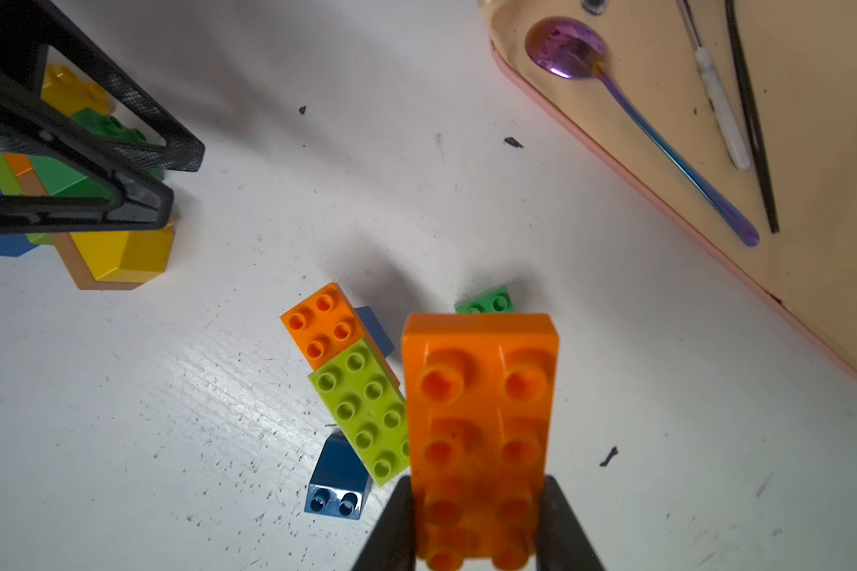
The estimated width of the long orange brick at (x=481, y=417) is 3.1 cm.
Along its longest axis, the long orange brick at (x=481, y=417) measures 5.7 cm.
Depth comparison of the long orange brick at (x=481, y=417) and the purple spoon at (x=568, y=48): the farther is the purple spoon.
